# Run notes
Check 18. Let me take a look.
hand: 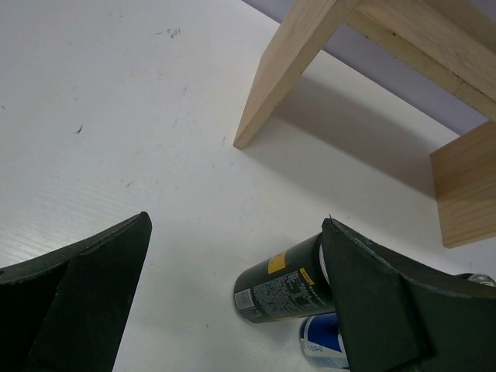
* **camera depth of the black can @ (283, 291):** 23.3cm
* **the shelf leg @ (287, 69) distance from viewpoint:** 28.4cm
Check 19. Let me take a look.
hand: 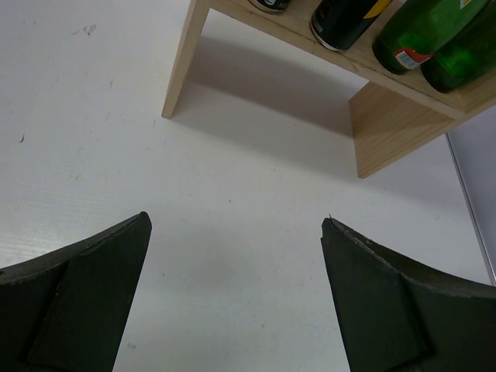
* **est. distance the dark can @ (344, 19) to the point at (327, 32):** 2.2cm
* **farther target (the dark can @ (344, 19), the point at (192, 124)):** the point at (192, 124)
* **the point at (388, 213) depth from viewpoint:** 58.7cm
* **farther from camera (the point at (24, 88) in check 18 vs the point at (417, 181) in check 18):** the point at (417, 181) in check 18
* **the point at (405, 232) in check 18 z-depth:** 46.8cm
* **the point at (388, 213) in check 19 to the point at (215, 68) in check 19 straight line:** 42.6cm
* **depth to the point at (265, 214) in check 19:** 47.1cm
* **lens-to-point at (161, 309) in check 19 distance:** 36.0cm
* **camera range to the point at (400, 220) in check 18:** 47.5cm
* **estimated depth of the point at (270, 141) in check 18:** 42.9cm
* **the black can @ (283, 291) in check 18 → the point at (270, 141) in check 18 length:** 24.4cm
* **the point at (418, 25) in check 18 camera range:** 26.7cm
